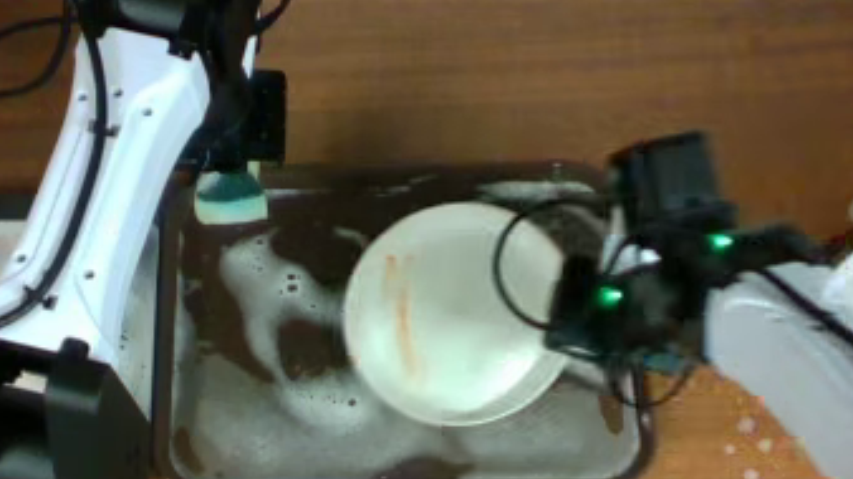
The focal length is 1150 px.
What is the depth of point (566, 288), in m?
0.801
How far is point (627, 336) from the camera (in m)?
0.771
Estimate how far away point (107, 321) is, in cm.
55.7
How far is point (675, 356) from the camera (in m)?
0.815
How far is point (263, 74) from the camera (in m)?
0.793
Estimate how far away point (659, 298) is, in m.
0.655
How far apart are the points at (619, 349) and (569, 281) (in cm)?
5.8
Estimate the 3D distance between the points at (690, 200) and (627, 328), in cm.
10.6
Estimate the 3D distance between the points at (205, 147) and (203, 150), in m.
0.006
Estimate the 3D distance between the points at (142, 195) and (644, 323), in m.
0.340
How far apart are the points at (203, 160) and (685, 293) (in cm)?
33.8
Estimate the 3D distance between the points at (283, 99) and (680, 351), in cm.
33.0
